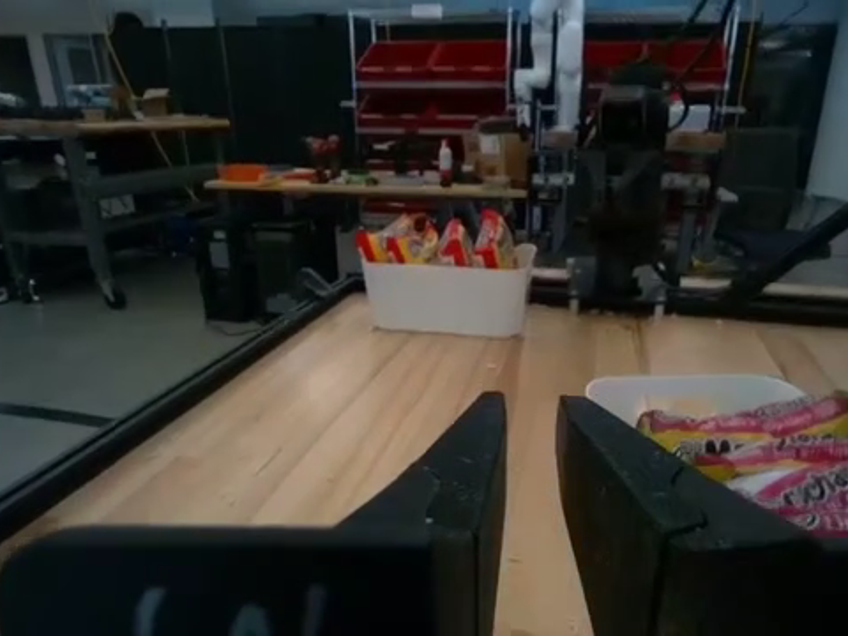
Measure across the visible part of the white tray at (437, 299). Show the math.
True size ≈ 18.1 cm
Edge pixels: (372, 306), (526, 289)
Apparent size = √((526 - 372)² + (306 - 289)²) = 155 px
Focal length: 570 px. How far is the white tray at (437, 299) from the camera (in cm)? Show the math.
Distance from the camera = focal length · true size / apparent size = 570 · 18.1 / 155 = 66.6 cm
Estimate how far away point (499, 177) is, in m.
2.606
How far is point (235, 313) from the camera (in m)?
2.954
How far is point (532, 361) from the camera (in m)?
0.591
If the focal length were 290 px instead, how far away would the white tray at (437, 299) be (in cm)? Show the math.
Distance from the camera = focal length · true size / apparent size = 290 · 18.1 / 155 = 33.9 cm
